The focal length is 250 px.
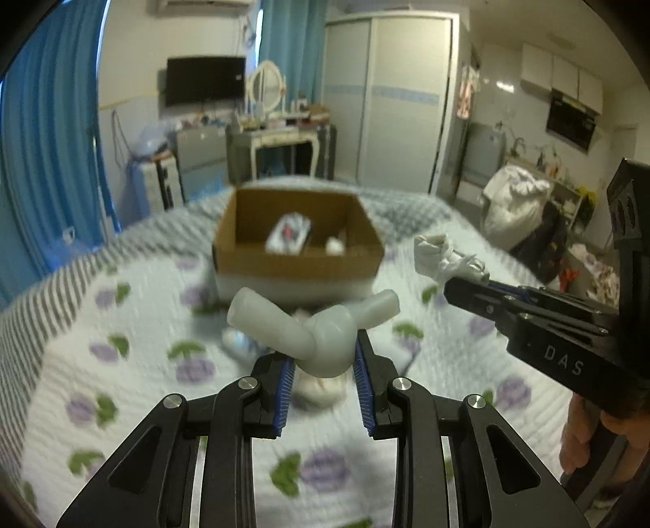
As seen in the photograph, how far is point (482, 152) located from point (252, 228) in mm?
3175

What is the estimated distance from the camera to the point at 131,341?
25.8cm

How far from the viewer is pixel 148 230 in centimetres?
43.4

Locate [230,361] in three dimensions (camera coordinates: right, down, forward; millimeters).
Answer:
(-110, 106, 273)

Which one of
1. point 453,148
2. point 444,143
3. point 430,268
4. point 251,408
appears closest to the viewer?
point 251,408

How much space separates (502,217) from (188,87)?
2373mm

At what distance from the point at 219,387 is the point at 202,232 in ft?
1.059

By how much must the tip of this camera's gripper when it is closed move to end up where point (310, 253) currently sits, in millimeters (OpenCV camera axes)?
(-13, -58, 162)

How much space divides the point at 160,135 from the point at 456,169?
2950 mm

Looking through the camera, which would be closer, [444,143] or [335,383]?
[335,383]

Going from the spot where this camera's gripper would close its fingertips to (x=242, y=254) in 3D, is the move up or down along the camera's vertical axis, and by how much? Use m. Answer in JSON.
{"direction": "up", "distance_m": 0.057}

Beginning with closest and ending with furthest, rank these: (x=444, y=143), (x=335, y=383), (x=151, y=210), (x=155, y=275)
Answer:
(x=335, y=383) → (x=155, y=275) → (x=151, y=210) → (x=444, y=143)

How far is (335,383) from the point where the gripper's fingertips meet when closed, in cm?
13.1

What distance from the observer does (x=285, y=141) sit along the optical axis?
1.922 m

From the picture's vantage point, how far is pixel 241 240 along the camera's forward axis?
46.0cm

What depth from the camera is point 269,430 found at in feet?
0.210

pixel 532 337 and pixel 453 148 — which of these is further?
pixel 453 148

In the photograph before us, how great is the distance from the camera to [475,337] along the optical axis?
27.8 cm

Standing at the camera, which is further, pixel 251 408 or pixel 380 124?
pixel 380 124

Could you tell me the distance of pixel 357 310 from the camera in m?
0.125

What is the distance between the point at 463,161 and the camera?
8.524ft

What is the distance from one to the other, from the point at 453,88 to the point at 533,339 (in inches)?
90.77

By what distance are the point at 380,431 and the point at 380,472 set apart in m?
0.190

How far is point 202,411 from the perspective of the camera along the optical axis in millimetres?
65

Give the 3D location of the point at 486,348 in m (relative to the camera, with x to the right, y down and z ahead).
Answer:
(0.206, 0.095, 0.256)

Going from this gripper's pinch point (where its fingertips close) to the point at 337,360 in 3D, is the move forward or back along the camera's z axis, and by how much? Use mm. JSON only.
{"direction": "back", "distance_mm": 21}

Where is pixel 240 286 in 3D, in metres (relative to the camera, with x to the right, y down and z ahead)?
(-0.103, 0.016, 0.304)
